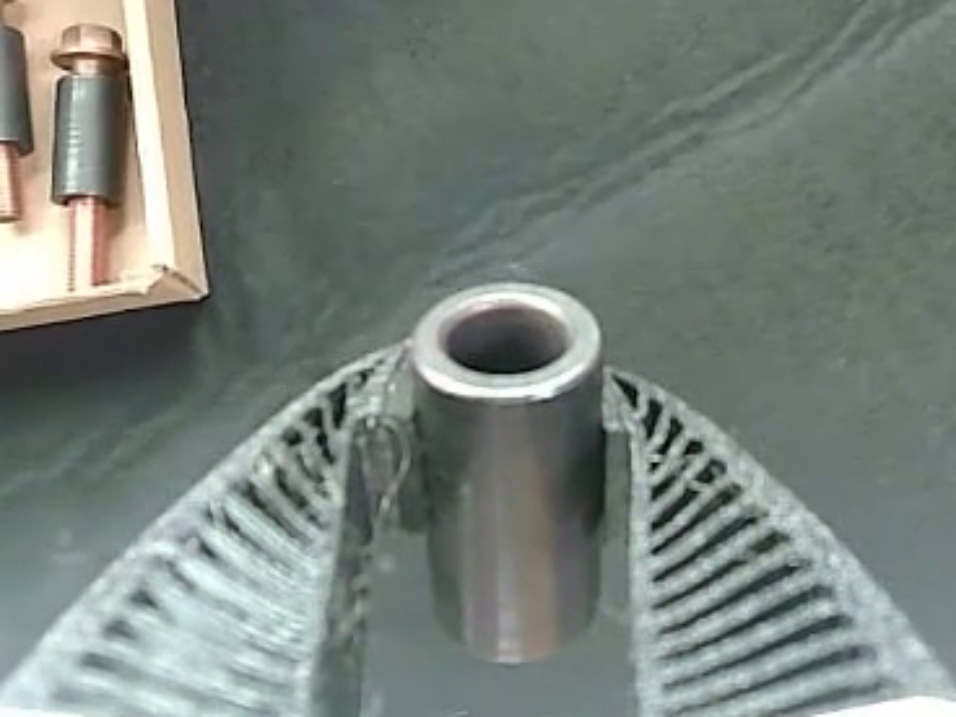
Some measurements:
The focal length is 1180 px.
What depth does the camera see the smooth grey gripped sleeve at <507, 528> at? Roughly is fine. 120 millimetres
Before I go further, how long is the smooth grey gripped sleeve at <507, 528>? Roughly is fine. 42 millimetres
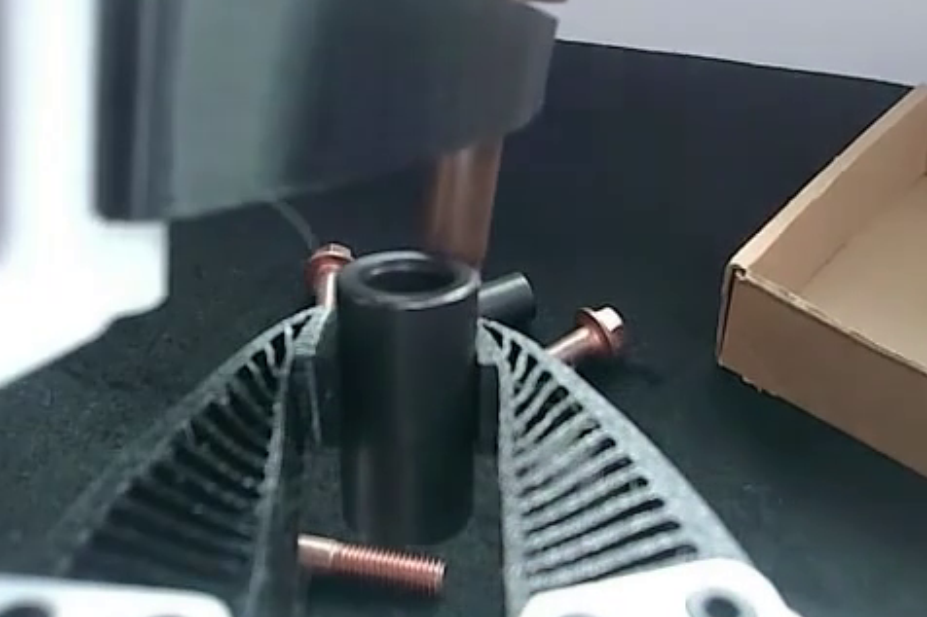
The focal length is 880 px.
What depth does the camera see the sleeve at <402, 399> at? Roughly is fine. 117 millimetres
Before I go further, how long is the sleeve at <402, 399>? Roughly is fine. 41 millimetres
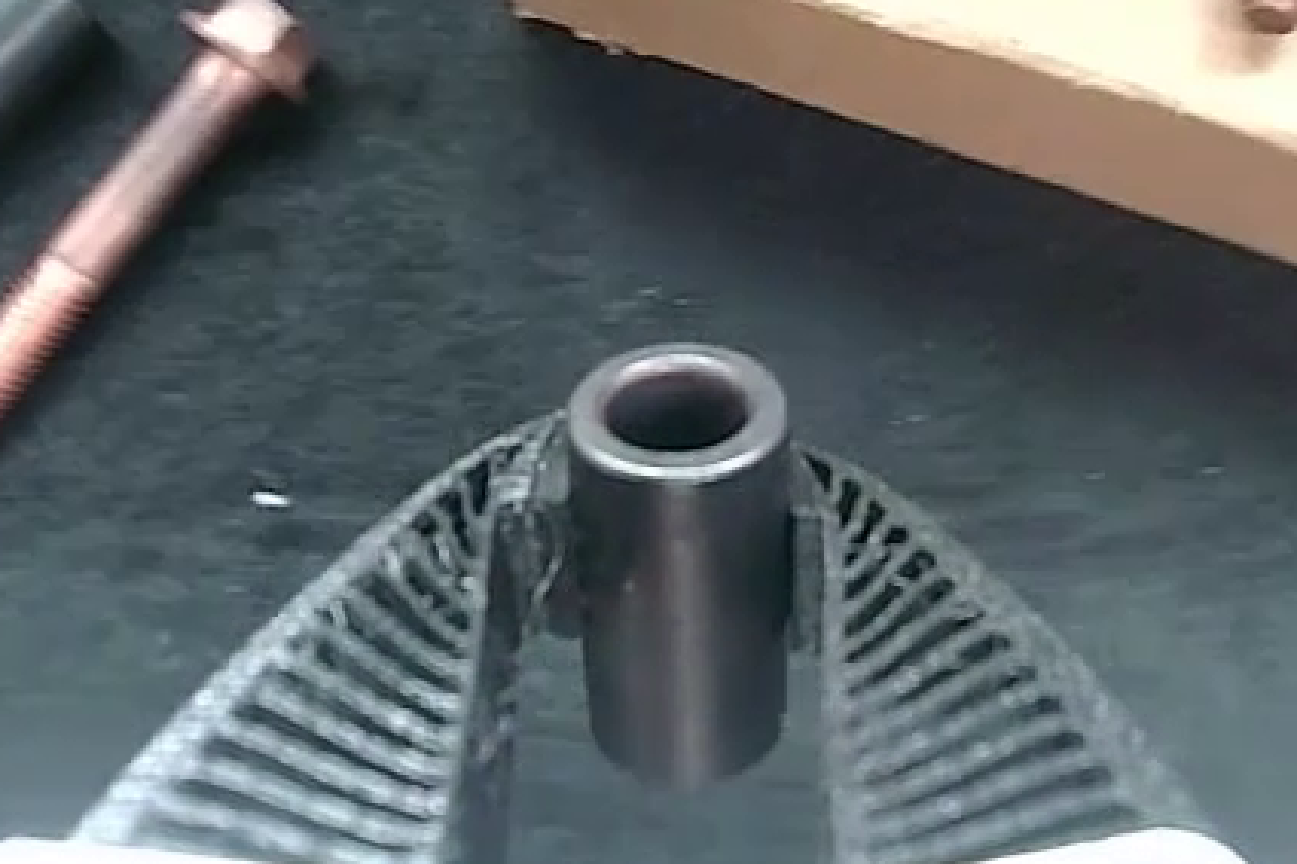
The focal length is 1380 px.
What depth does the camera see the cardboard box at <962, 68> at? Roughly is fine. 161 millimetres
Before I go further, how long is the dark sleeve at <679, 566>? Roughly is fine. 40 millimetres
